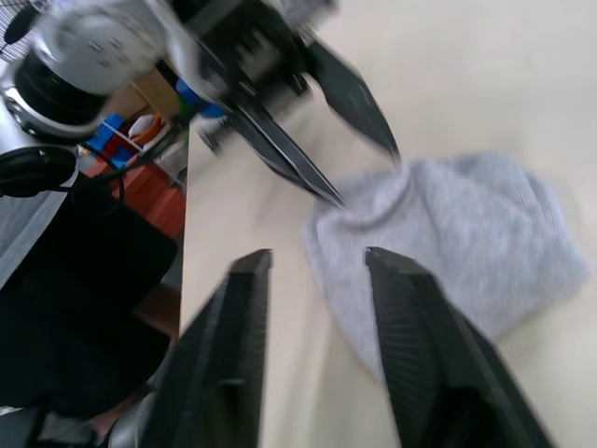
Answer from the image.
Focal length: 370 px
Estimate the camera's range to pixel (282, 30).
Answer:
Approx. 17.0 cm
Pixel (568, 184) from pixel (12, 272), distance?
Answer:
Approx. 60.8 cm
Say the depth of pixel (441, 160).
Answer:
Approx. 20.9 cm
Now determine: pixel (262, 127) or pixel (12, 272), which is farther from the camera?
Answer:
Pixel (12, 272)
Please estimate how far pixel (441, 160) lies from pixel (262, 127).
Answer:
Approx. 10.8 cm
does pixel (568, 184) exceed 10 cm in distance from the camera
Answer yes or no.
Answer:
Yes
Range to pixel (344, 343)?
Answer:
Approx. 18.0 cm
